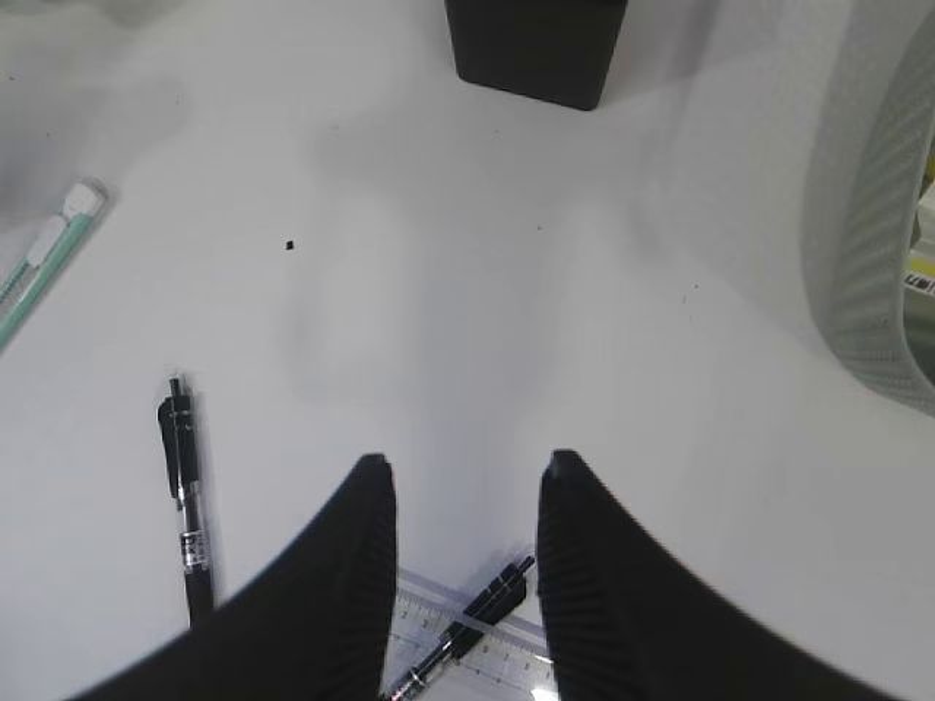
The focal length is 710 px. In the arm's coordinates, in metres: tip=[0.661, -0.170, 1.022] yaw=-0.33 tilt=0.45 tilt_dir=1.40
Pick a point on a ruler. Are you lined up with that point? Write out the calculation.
Ruler: at (482, 643)
Where the gripper would land: (492, 380)
Gap right in the image ≈ -0.006 m
Gap up in the image ≈ -0.122 m
Image right, in the arm's axes = (cos(yaw), sin(yaw)) = (cos(-0.33), sin(-0.33)) = (0.946, -0.324)
Image up, in the arm's axes = (-sin(yaw), cos(yaw)) = (0.324, 0.946)
Move = gap right · image right + gap up · image up = -0.006 · (0.946, -0.324) + (-0.122) · (0.324, 0.946) = (-0.045, -0.113) m
Target = tip + move = (0.661, -0.170) + (-0.045, -0.113) = (0.616, -0.283) m
Length of the move = √((-0.045)² + (-0.113)²) = 0.122 m
Lined up (within 0.02 m)? 0.122 ≥ 0.02, so no
